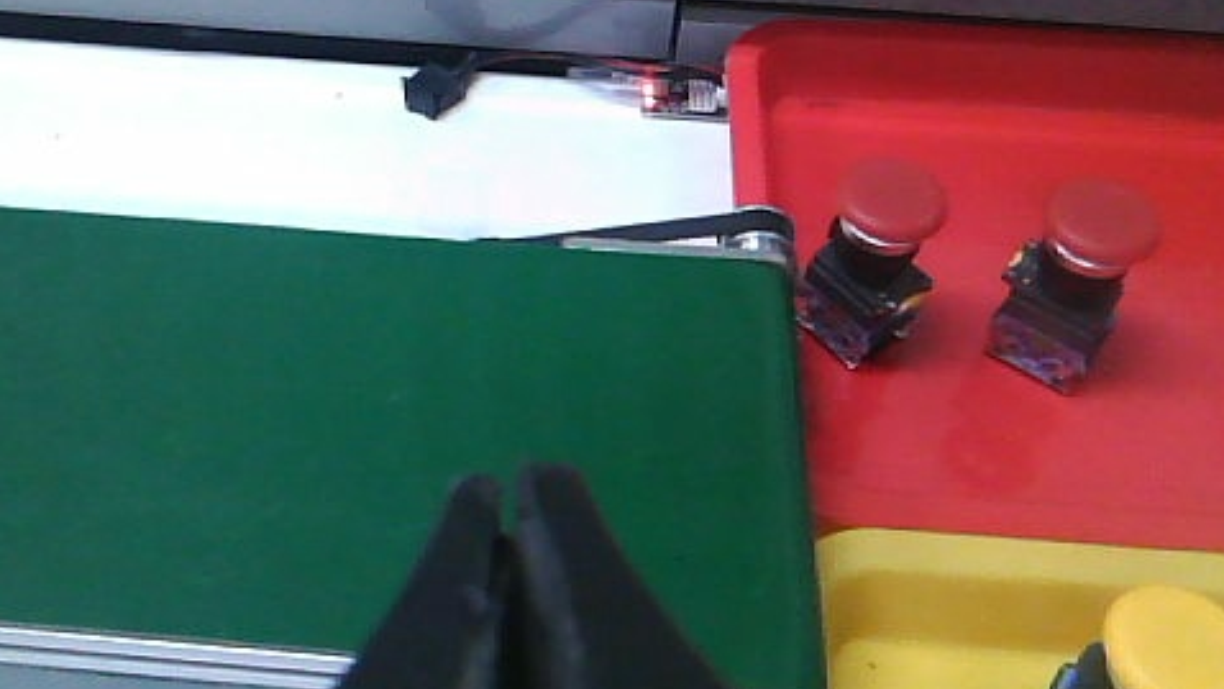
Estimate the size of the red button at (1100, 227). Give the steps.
True size ≈ 3.5 cm
Endpoints: (1048, 227), (1158, 227)
Apparent size = 1158 - 1048 = 110 px
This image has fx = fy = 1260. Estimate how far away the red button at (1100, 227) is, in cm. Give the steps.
Depth = focal length × true size / apparent size = 1260 × 3.5 / 110 = 40.1 cm
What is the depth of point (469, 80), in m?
0.592
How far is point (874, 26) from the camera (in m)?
0.560
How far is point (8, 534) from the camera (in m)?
0.352
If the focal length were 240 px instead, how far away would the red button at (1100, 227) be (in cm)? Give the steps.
Depth = focal length × true size / apparent size = 240 × 3.5 / 110 = 7.6 cm
